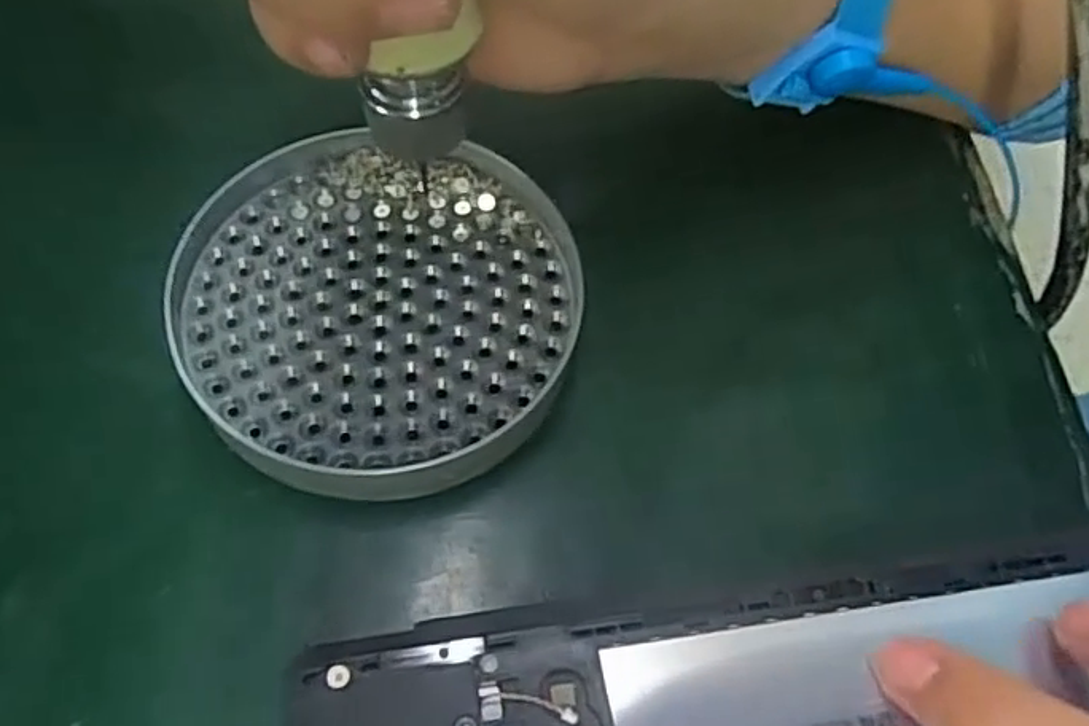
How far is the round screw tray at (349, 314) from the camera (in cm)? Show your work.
Opposite edges: (163, 314), (583, 314)
True size ≈ 12.3 cm
Size in the image = 583 − 163 = 420 px
Focal length ≈ 890 px
Distance = focal length × true size ÷ size in the image = 890 × 12.3 ÷ 420 = 26.1 cm
